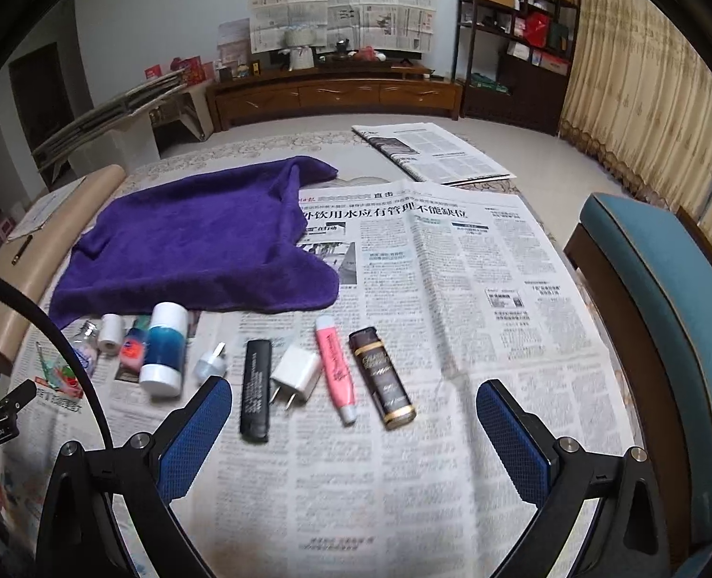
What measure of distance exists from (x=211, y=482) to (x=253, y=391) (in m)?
0.078

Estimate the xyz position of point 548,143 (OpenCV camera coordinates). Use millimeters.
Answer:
(1561, -1191, 1786)

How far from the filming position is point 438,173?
40.4 cm

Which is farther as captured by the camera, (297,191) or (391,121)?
(391,121)

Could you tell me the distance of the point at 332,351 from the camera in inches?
8.46

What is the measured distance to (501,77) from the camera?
5.883 feet

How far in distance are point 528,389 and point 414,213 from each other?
0.225m

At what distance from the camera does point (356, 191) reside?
0.374 m

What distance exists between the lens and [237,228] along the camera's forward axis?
322 millimetres

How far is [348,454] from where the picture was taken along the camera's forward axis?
0.575 feet

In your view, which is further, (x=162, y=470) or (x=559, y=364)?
(x=559, y=364)

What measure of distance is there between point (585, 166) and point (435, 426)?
8.098ft

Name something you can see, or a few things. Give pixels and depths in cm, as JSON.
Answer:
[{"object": "brown-and-gold tube", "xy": [382, 377], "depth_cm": 20.4}, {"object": "white plug", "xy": [296, 371], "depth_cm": 19.0}, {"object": "pink tube", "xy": [334, 367], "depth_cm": 20.6}, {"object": "black stick", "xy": [256, 389], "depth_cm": 19.4}]

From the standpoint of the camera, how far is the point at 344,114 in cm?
183.2

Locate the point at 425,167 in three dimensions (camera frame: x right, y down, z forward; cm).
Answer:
(10.6, -18.7, 41.4)

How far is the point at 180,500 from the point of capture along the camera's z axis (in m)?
0.142

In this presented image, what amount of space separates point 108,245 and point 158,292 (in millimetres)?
217

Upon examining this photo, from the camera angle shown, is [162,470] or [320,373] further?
[320,373]
